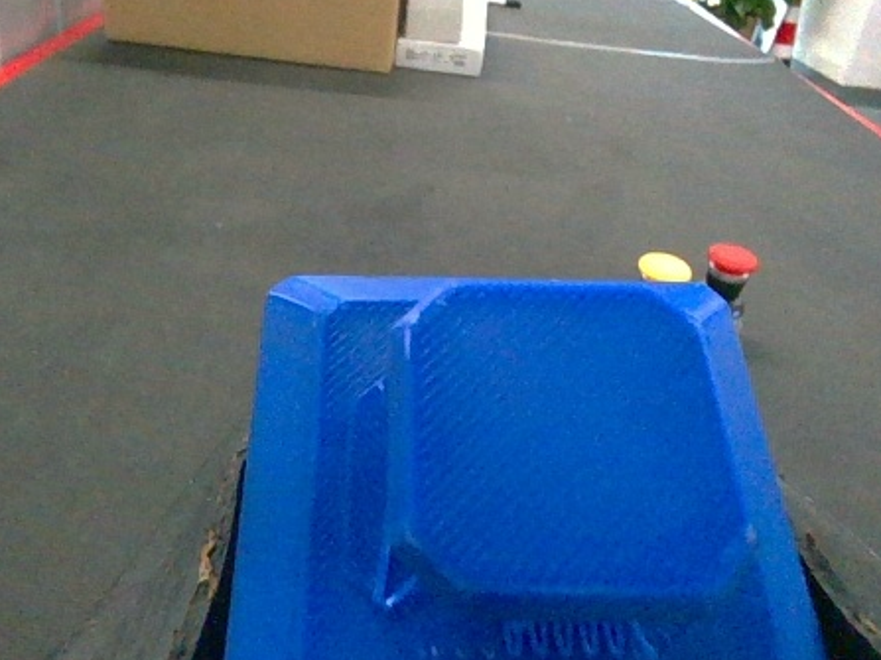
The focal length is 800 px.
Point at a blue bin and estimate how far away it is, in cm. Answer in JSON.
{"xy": [515, 493], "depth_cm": 6.6}
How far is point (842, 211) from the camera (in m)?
0.941
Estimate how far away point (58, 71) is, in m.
1.120
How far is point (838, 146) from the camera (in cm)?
115.6
